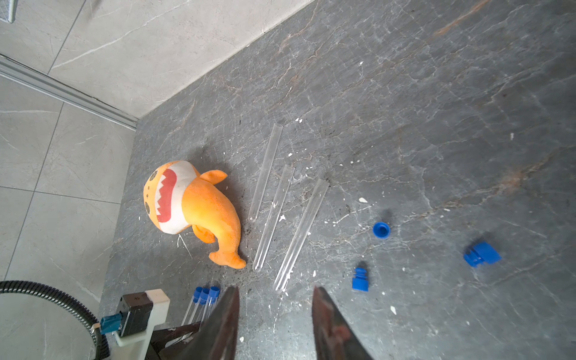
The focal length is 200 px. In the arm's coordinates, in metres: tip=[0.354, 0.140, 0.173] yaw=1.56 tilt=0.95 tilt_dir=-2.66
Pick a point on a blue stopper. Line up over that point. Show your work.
Blue stopper: pixel (361, 278)
Where the gripper would land: (356, 273)
Offset right in the picture ≈ 0.005 m
Offset up in the picture ≈ -0.004 m
Picture right, in the arm's axes = (cos(yaw), sin(yaw)) = (cos(1.56), sin(1.56)) = (0.011, 1.000)
Picture up, in the arm's axes = (-sin(yaw), cos(yaw)) = (-1.000, 0.011)
Move = offset right · picture right + offset up · picture up = 0.005 · (0.011, 1.000) + (-0.004) · (-1.000, 0.011) = (0.004, 0.005) m
Goal = tip + move = (0.354, 0.140) + (0.004, 0.005) = (0.358, 0.145) m
Length of the move = √(0.004² + 0.005²) = 0.006 m
Lined up before moving (within 0.02 m)? 0.006 < 0.02, so yes
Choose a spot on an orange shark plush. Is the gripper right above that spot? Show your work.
Orange shark plush: pixel (184, 201)
Where the gripper would land: (356, 273)
Offset right in the picture ≈ -0.229 m
Offset up in the picture ≈ 0.089 m
Picture right, in the arm's axes = (cos(yaw), sin(yaw)) = (cos(1.56), sin(1.56)) = (0.011, 1.000)
Picture up, in the arm's axes = (-sin(yaw), cos(yaw)) = (-1.000, 0.011)
Move = offset right · picture right + offset up · picture up = -0.229 · (0.011, 1.000) + 0.089 · (-1.000, 0.011) = (-0.092, -0.228) m
Goal = tip + move = (0.354, 0.140) + (-0.092, -0.228) = (0.262, -0.088) m
Length of the move = √((-0.092)² + (-0.228)²) = 0.246 m
Lined up (within 0.02 m)? 0.246 ≥ 0.02, so no
